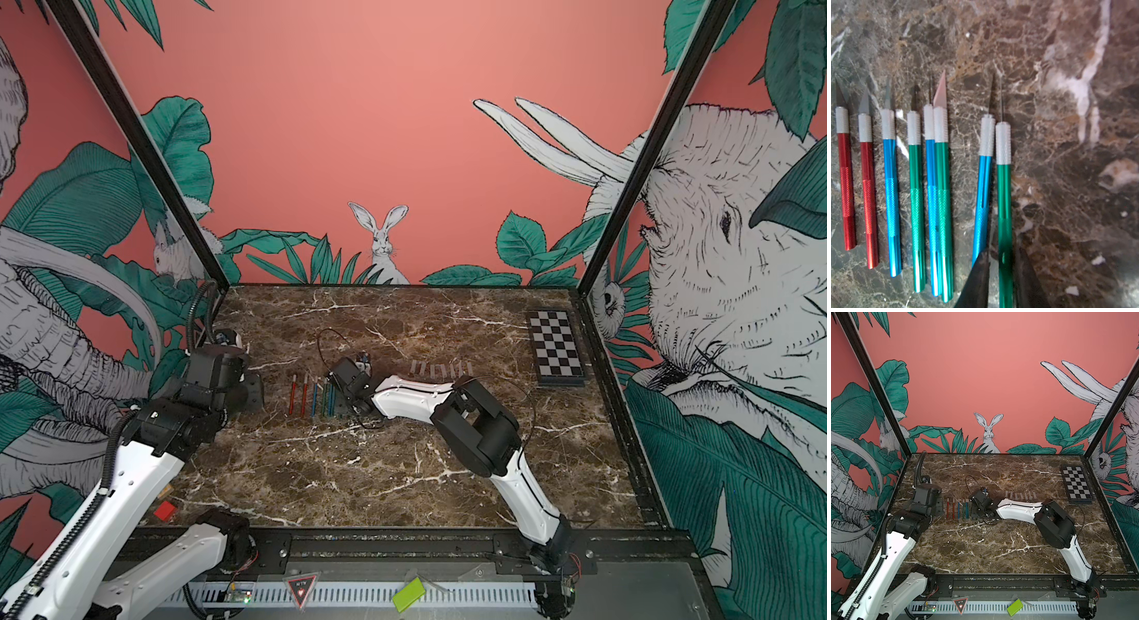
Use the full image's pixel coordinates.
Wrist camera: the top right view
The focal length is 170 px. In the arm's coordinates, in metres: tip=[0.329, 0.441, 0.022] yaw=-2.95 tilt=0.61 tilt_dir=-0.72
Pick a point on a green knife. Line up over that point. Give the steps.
Green knife: pixel (1004, 199)
Going straight down, the gripper lands at: (1001, 256)
Offset right in the picture ≈ 0.003 m
Offset up in the picture ≈ 0.029 m
Picture right, in the arm's axes = (cos(yaw), sin(yaw)) = (cos(-2.95), sin(-2.95)) = (-0.982, -0.190)
Picture up, in the arm's axes = (-sin(yaw), cos(yaw)) = (0.190, -0.982)
Move = offset right · picture right + offset up · picture up = 0.003 · (-0.982, -0.190) + 0.029 · (0.190, -0.982) = (0.003, -0.029) m
New position = tip + move = (0.329, 0.441) + (0.003, -0.029) = (0.332, 0.412) m
Distance to move = √(0.003² + (-0.029)²) = 0.029 m
Lined up before moving (within 0.02 m)? 0.029 ≥ 0.02, so no
